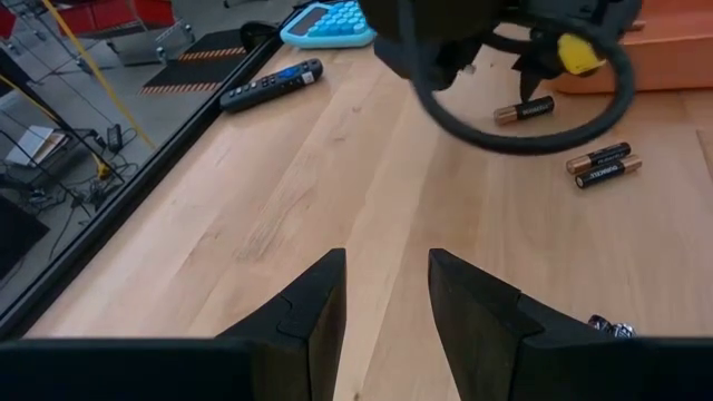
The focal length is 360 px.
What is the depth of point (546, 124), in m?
0.305
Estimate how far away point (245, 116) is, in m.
0.463
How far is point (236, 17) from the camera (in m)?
4.034
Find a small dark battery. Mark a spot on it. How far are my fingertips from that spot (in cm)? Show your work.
Where the fingertips would meet: at (392, 267), depth ≈ 11.0 cm
Small dark battery: at (625, 166), depth ≈ 24.8 cm
Forward = object depth - fingertip depth = 24.8 - 11.0 = 13.8 cm
Right of the fingertips ≈ 17.5 cm
Down from the fingertips ≈ -4.5 cm
Distance = √(forward² + right² + down²) = √(13.8² + 17.5² + (-4.5)²) = 22.7 cm
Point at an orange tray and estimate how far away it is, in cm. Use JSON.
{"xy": [670, 48], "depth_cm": 26.2}
